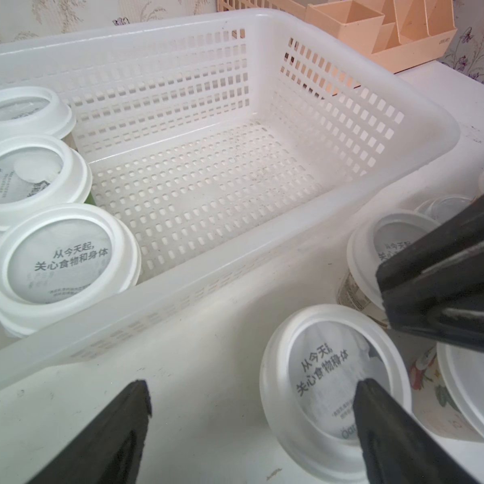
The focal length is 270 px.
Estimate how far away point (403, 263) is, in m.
0.102
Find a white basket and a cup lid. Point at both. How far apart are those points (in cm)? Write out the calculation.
White basket: pixel (244, 130), depth ≈ 34.9 cm
Cup lid: pixel (330, 348), depth ≈ 13.4 cm
Offset in the image plane ≈ 18.9 cm
Depth offset = 34.9 - 13.4 = 21.5 cm
Straight-line distance = √(offset in the image plane² + depth offset²) = √(18.9² + 21.5²) = 28.6 cm
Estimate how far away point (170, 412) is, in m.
0.177
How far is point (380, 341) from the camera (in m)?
0.136
